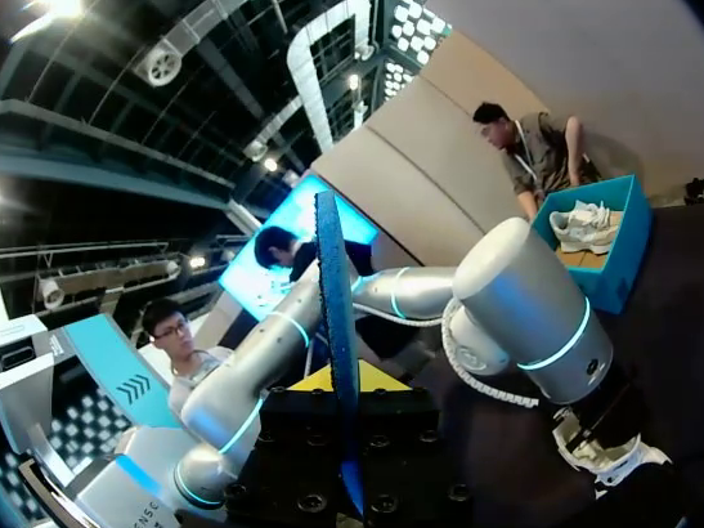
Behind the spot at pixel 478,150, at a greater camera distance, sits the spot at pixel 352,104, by 428 centimeters.
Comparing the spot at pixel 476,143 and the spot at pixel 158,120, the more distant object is the spot at pixel 158,120.
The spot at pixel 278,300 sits 184 centimeters from the camera.
